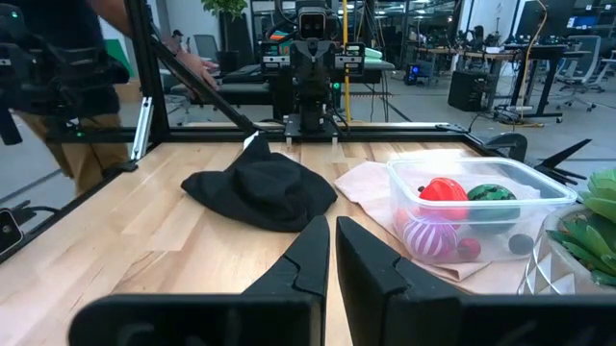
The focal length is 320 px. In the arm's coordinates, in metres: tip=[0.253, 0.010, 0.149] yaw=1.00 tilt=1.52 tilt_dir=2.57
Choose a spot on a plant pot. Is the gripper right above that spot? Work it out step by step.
Plant pot: at (556, 275)
Where the gripper would land: below the picture
Error right in the picture ~ 0.125 m
Error up in the picture ~ 0.041 m
Picture right, in the arm's axes = (cos(yaw), sin(yaw)) = (cos(1.00), sin(1.00)) = (0.540, 0.841)
Picture up, in the arm's axes = (-sin(yaw), cos(yaw)) = (-0.841, 0.540)
Move = error right * picture right + error up * picture up = 0.125 * (0.540, 0.841) + 0.041 * (-0.841, 0.540) = (0.033, 0.127) m
Goal = tip + move = (0.253, 0.010) + (0.033, 0.127) = (0.286, 0.137) m
Length of the move = sqrt(0.033**2 + 0.127**2) = 0.131 m
Lined up (within 0.02 m)? 0.131 >= 0.02, so no
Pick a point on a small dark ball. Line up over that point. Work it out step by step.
Small dark ball: at (521, 241)
Where the gripper would land: below the picture
Error right in the picture ~ 0.208 m
Error up in the picture ~ 0.172 m
Picture right, in the arm's axes = (cos(yaw), sin(yaw)) = (cos(1.00), sin(1.00)) = (0.540, 0.841)
Picture up, in the arm's axes = (-sin(yaw), cos(yaw)) = (-0.841, 0.540)
Move = error right * picture right + error up * picture up = 0.208 * (0.540, 0.841) + 0.172 * (-0.841, 0.540) = (-0.032, 0.268) m
Goal = tip + move = (0.253, 0.010) + (-0.032, 0.268) = (0.221, 0.278) m
Length of the move = sqrt((-0.032)**2 + 0.268**2) = 0.270 m
Lined up to begin with (within 0.02 m)? 0.270 >= 0.02, so no
